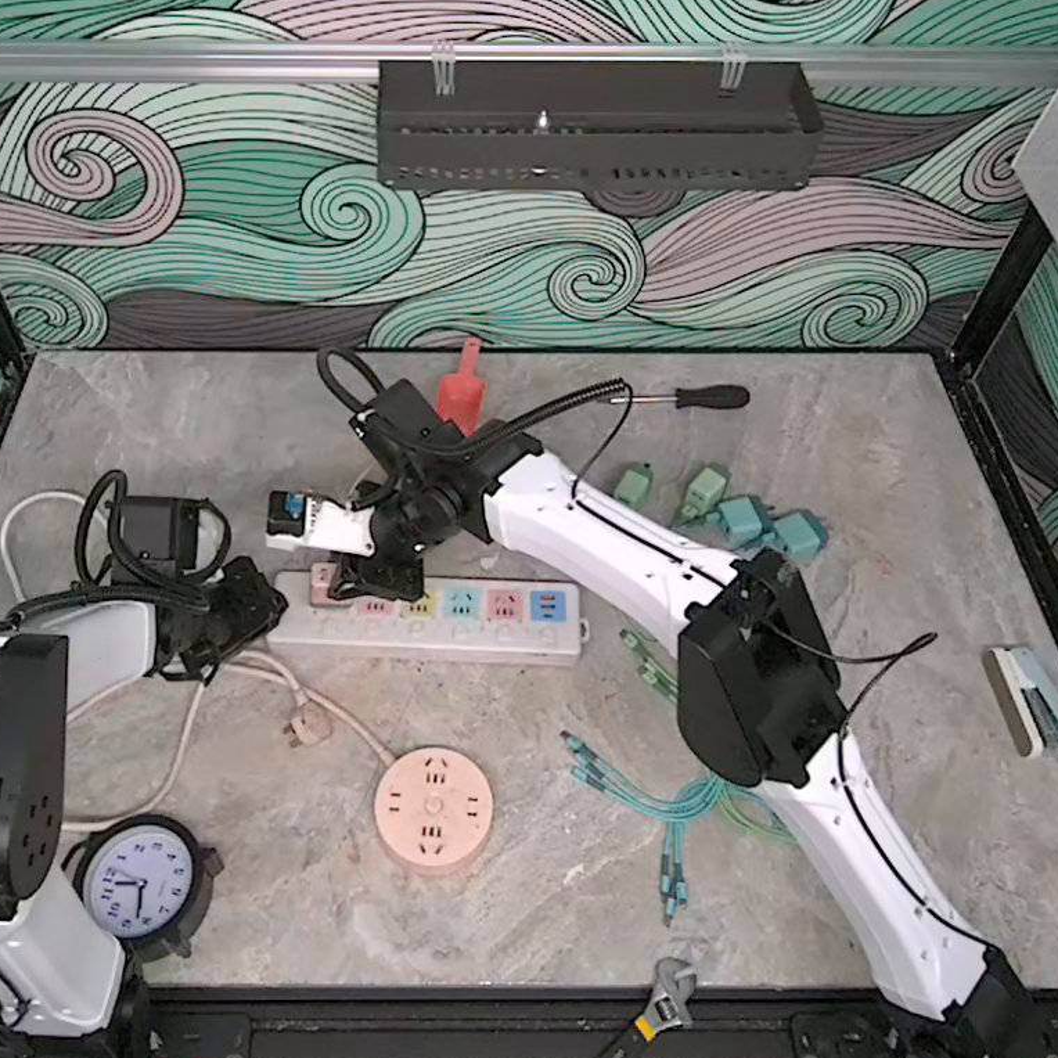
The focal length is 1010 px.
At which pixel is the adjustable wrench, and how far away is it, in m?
(668, 1007), 0.773 m
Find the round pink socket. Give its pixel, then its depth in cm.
(435, 809), 85.5 cm
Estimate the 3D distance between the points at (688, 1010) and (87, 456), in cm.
81.2
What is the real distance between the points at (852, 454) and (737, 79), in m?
0.444
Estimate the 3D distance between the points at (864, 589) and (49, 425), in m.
0.914
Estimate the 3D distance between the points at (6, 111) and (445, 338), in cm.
54.2
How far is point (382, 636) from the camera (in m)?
0.961
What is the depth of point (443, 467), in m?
0.731
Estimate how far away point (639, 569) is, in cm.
63.6
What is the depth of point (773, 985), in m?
0.798
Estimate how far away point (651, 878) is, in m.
0.843
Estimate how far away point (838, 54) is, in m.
0.983
